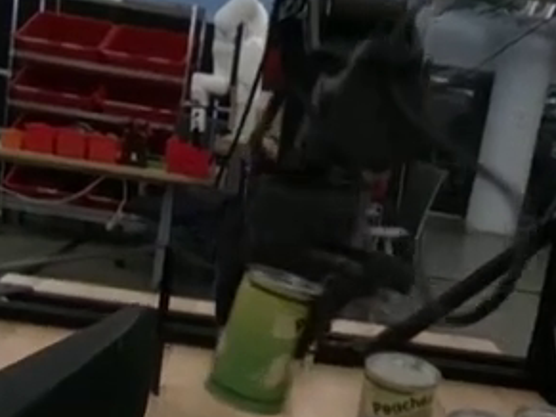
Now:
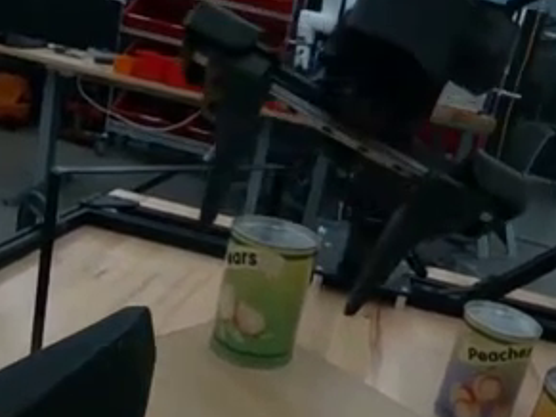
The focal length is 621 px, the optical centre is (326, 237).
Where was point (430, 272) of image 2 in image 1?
[335, 325]
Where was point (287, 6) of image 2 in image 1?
[180, 69]
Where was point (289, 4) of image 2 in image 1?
[182, 67]
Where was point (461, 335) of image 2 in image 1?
[365, 391]
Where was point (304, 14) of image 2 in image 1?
[197, 76]
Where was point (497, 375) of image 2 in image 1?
out of view
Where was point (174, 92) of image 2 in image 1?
[70, 163]
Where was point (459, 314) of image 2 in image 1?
[363, 368]
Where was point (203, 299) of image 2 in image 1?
hidden
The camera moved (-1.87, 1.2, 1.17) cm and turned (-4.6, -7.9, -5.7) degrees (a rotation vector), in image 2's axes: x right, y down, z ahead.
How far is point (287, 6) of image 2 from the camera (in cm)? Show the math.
In image 1: (180, 69)
Lens distortion: small
With the camera's turn undone = (180, 69) rotated by (4.6, 7.9, 5.7) degrees = (285, 9)
Parallax in y = 9 - 6 = 3 px, too small to triangulate
Estimated depth ≈ 358.5 cm
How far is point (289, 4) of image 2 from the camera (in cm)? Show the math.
In image 1: (182, 67)
Lens distortion: small
With the camera's turn undone = (182, 67) rotated by (4.6, 7.9, 5.7) degrees = (287, 7)
Parallax in y = 7 - 4 = 3 px, too small to triangulate
Estimated depth ≈ 358.2 cm
